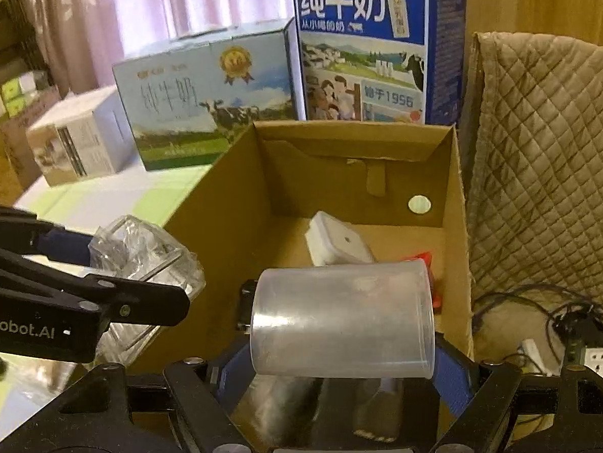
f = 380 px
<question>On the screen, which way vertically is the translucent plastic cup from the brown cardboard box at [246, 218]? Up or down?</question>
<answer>down</answer>
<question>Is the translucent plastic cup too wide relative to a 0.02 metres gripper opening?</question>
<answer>yes</answer>
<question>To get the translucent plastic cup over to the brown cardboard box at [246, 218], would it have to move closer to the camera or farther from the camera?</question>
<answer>farther</answer>
